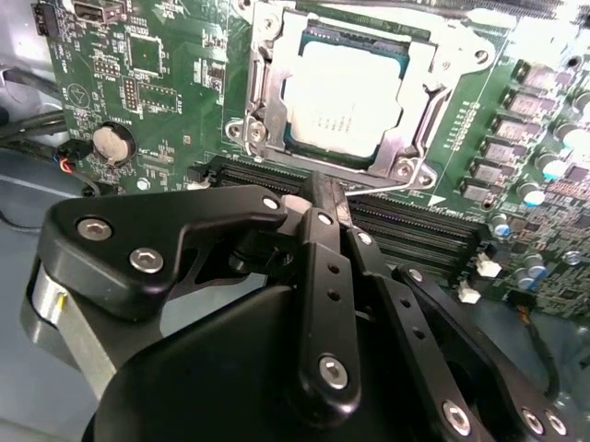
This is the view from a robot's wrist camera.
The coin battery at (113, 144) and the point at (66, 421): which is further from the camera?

coin battery at (113, 144)

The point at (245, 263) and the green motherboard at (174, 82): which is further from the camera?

green motherboard at (174, 82)

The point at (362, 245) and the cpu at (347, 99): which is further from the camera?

cpu at (347, 99)

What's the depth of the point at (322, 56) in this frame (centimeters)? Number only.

14.4

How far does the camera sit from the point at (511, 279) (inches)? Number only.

7.7

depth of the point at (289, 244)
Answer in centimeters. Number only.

11.6

